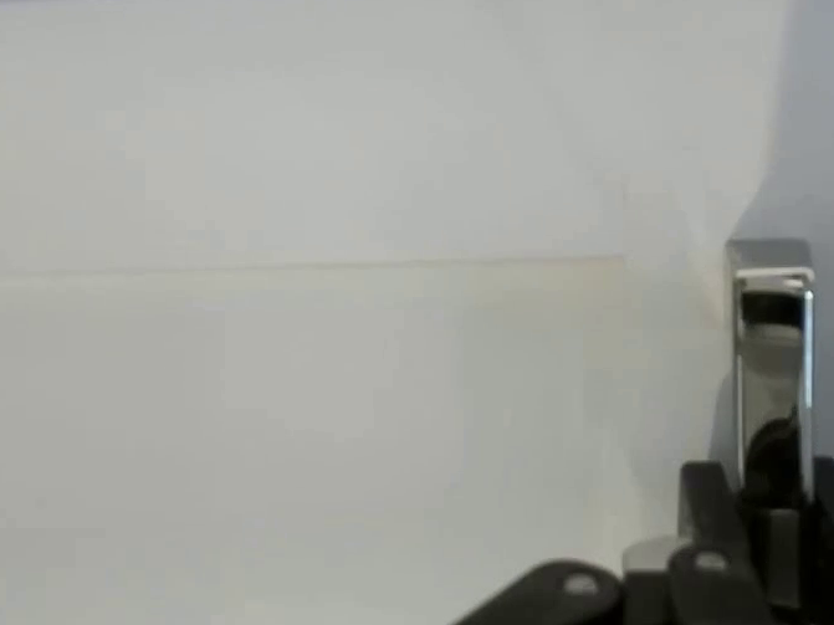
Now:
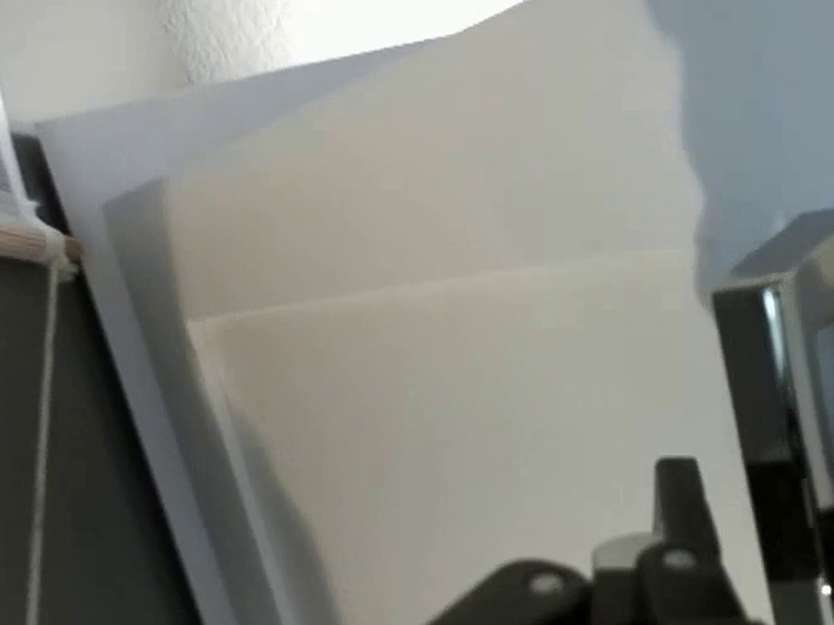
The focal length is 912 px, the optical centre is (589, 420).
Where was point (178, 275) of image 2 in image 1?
out of view
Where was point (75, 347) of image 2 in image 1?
out of view
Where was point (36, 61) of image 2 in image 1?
out of view
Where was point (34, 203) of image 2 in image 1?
out of view
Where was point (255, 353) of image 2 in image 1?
out of view
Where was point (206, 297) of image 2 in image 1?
out of view
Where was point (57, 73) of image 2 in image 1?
out of view
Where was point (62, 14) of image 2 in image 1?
out of view
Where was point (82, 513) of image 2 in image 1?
out of view
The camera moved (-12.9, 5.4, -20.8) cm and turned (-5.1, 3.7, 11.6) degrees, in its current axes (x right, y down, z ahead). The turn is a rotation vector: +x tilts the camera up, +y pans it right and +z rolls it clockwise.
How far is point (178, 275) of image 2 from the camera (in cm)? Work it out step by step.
Same point in image 1: out of view, so can't triangulate
Estimated depth ≈ 42.6 cm
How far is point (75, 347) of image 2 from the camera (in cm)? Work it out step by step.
Same point in image 1: out of view, so can't triangulate
Estimated depth ≈ 41.9 cm
